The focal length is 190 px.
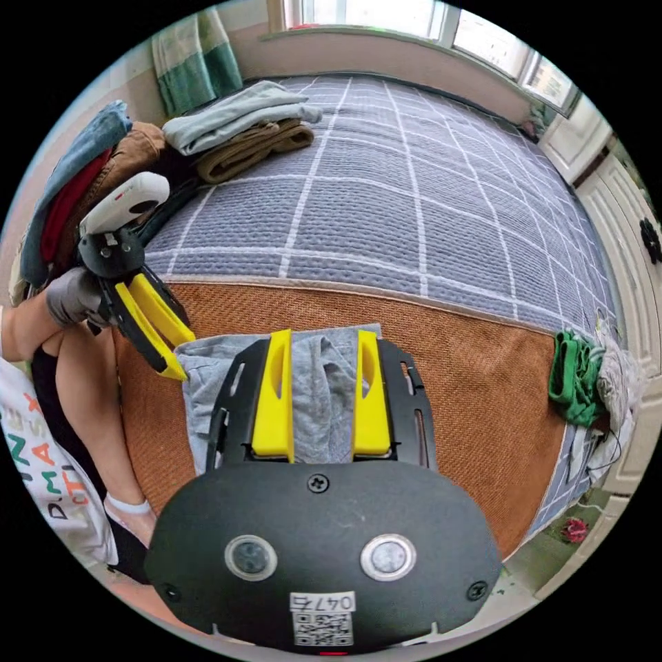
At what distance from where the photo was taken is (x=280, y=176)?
302 mm

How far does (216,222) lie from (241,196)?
0.073 m

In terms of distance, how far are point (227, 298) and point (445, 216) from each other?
0.429m

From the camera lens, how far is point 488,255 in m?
0.298

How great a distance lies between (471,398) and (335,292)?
27.0 cm

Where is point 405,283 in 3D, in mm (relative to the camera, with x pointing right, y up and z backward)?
(109, 81, -277)

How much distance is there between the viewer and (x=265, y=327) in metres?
0.255

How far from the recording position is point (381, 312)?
0.267 m

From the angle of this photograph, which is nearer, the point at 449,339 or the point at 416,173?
the point at 449,339

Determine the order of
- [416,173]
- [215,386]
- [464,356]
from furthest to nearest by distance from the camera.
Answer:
1. [416,173]
2. [464,356]
3. [215,386]

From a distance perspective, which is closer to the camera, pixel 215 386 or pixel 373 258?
pixel 215 386

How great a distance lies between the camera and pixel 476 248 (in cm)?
30.0

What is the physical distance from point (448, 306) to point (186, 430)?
45.1cm

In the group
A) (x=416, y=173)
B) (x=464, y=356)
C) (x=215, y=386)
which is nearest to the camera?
(x=215, y=386)

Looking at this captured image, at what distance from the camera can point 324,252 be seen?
277mm

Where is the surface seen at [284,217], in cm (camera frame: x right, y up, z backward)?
(-8.3, 19.9, -28.3)

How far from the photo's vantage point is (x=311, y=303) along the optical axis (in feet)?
0.870

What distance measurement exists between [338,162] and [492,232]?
1.226 feet

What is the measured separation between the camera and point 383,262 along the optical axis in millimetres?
280

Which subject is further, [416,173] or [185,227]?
[416,173]

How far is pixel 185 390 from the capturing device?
21.7 centimetres

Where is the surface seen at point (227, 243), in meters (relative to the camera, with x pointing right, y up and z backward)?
(-0.177, 0.156, -0.273)

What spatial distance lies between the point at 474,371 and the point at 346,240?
29.3 cm
